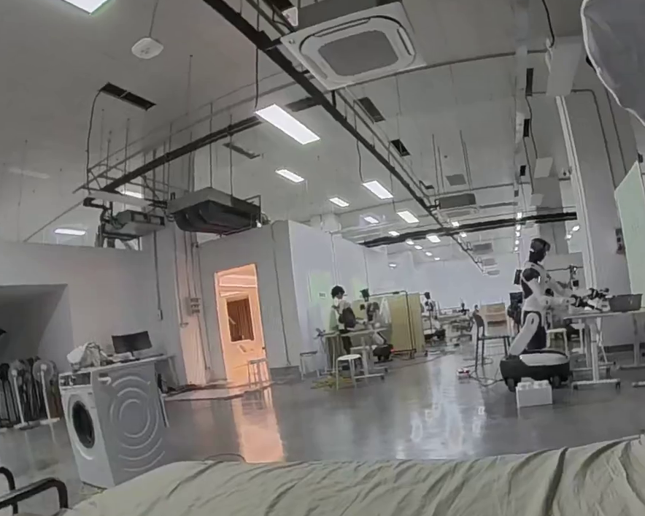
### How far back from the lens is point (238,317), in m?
about 8.222 meters

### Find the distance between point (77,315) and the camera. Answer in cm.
about 672.8 centimeters

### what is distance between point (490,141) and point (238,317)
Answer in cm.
about 609.0 centimeters

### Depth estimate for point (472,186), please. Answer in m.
about 7.787 meters

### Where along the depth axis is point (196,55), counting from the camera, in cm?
about 587.6 centimeters

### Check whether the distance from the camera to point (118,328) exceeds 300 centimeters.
yes

